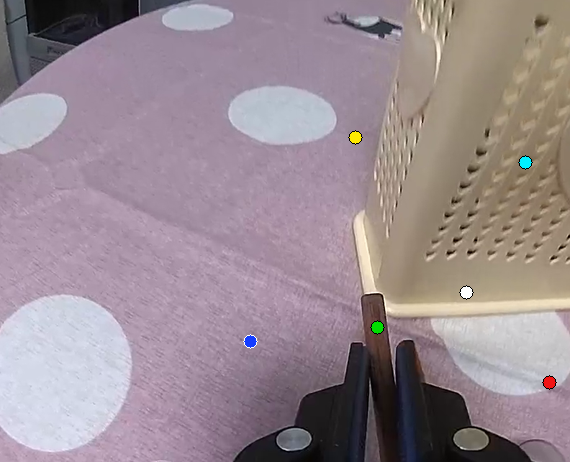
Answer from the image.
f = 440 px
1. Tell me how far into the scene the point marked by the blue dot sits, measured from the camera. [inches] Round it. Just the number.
7
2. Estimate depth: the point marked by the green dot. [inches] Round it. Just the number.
5
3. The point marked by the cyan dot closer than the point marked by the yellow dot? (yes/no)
Yes.
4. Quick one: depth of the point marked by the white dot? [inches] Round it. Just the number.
7
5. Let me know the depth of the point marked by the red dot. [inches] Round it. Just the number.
6
